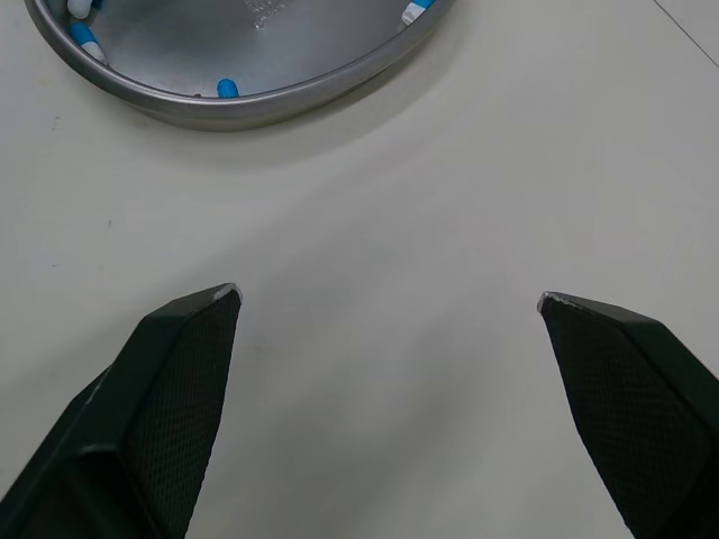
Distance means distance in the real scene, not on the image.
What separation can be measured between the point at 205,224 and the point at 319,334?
5.6 cm

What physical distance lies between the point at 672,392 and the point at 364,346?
3.89 inches

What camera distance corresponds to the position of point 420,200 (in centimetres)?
17.2

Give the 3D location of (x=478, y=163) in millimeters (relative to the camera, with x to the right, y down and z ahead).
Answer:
(49, -45, 181)

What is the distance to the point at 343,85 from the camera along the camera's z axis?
0.523 feet

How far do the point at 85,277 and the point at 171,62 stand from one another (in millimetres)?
90

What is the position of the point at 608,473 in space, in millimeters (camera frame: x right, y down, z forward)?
(44, 36, 76)

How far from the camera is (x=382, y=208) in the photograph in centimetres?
16.8

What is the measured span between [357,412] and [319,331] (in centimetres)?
2.9

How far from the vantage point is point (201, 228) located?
15.4 cm

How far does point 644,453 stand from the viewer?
0.220 feet

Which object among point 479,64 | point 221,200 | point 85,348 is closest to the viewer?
point 85,348

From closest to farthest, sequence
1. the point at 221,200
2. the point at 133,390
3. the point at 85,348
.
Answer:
the point at 133,390, the point at 85,348, the point at 221,200

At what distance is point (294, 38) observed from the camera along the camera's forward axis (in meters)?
0.18

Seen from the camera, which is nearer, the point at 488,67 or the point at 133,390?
the point at 133,390

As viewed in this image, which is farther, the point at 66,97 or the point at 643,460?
the point at 66,97

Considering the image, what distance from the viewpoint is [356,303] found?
155 millimetres

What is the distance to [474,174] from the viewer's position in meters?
0.18

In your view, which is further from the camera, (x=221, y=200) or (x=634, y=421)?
(x=221, y=200)

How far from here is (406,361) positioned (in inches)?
5.89

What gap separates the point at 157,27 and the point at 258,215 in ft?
0.29

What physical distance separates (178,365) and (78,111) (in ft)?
0.46

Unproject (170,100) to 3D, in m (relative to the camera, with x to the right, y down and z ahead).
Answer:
(-0.063, -0.057, 0.145)
